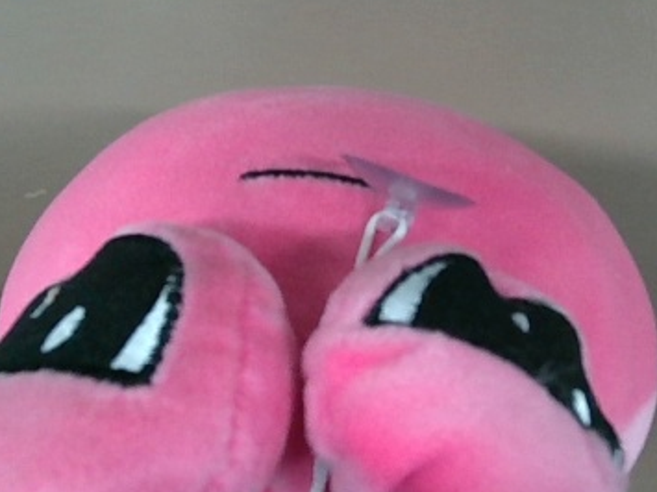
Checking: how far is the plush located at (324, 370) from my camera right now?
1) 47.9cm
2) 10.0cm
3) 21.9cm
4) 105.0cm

2

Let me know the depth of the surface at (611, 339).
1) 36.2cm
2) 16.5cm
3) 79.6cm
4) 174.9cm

2

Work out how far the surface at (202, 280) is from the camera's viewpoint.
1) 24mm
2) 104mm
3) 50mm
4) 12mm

2

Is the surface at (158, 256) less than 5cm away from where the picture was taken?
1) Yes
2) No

2

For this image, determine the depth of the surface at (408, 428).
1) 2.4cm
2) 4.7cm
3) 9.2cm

3

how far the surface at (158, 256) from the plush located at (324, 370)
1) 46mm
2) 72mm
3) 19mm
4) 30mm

4

